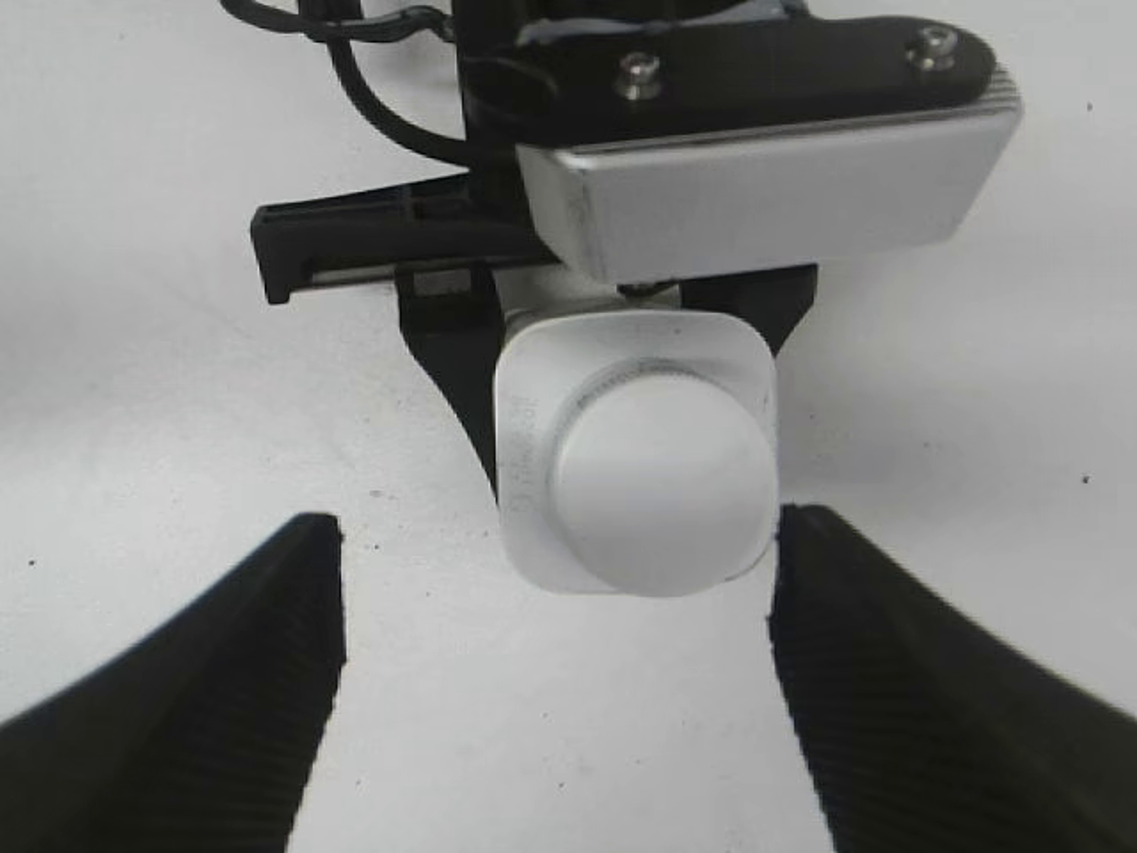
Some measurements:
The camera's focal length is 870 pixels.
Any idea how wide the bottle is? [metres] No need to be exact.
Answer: 0.06 meters
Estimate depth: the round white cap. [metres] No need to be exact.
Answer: 0.15 meters
